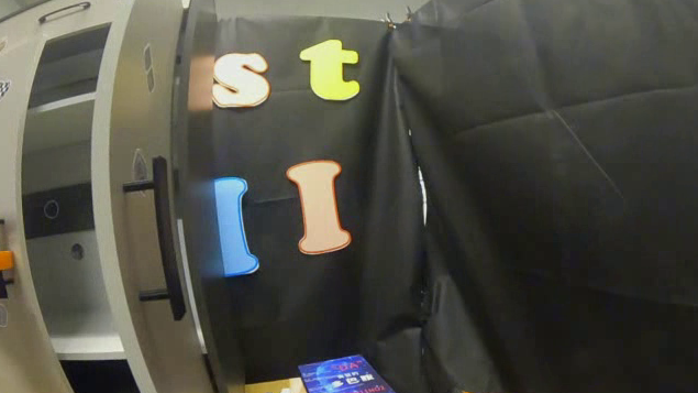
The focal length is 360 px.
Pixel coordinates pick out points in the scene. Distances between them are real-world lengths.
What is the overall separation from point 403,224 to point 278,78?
0.668 metres

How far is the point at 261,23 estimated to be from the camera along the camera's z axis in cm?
109.3

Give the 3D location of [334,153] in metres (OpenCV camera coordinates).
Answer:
(-0.045, -0.154, 1.104)

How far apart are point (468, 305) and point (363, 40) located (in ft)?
3.494

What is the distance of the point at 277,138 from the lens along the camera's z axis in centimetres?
106.1

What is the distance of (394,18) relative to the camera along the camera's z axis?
3.981 ft

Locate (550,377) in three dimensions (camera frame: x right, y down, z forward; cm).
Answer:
(42.7, 41.2, 56.1)

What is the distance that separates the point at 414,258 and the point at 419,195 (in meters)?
0.222

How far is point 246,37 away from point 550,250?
114.3 cm

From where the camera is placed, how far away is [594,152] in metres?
0.456

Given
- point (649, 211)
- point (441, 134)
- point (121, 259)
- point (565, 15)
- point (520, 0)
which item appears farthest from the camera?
point (441, 134)

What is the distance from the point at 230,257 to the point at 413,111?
2.386ft

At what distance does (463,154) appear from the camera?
824 millimetres

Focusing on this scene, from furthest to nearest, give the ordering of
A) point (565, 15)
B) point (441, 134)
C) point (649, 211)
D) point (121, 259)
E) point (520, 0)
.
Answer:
point (441, 134)
point (520, 0)
point (565, 15)
point (649, 211)
point (121, 259)

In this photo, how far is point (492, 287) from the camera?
2.558ft

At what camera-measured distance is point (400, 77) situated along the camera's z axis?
112.8cm

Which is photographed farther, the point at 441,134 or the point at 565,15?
the point at 441,134

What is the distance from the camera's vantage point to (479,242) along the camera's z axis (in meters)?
0.820

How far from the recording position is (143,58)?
0.278m

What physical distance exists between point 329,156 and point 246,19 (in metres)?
0.661

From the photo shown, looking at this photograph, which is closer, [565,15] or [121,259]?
[121,259]

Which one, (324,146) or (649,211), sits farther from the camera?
(324,146)

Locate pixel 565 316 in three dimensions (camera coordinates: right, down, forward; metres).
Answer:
(0.408, 0.239, 0.535)
